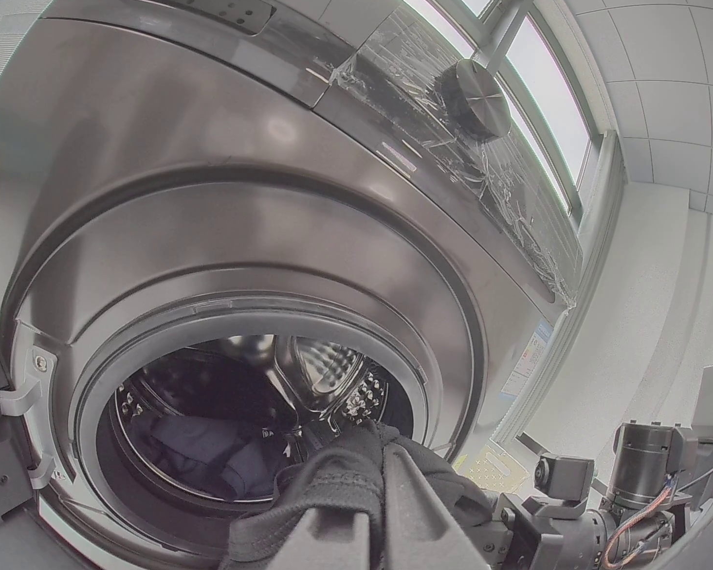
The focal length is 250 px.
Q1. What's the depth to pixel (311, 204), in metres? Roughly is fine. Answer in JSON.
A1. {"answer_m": 0.13}

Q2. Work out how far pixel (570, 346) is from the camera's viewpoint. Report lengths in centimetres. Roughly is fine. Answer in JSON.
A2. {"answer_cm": 167}

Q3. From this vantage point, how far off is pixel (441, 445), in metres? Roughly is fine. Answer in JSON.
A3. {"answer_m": 0.25}

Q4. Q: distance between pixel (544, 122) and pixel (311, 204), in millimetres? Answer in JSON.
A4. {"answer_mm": 1823}

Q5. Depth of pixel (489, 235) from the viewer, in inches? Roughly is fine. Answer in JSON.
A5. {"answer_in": 7}

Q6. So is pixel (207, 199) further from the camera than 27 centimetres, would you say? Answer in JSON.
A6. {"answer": false}

